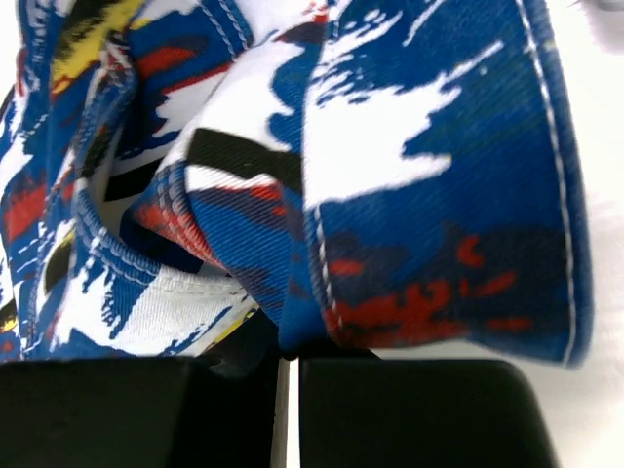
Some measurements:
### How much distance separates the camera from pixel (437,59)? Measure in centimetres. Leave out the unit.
7.1

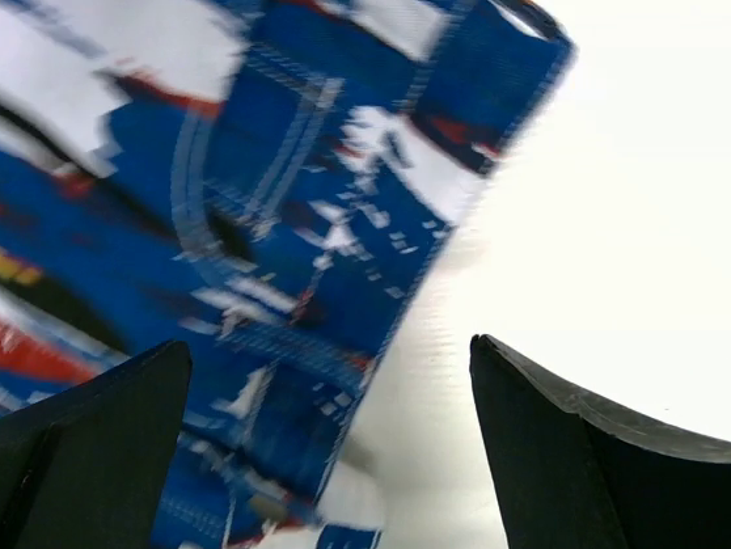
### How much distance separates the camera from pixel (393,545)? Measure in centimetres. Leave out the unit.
25.8

